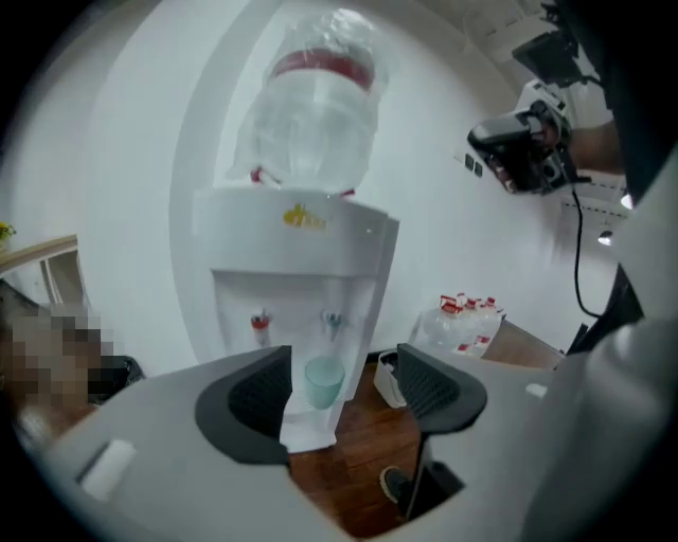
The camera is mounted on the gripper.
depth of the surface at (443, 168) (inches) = 30
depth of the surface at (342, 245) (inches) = 9
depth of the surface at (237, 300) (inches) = 8
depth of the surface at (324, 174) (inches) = 10
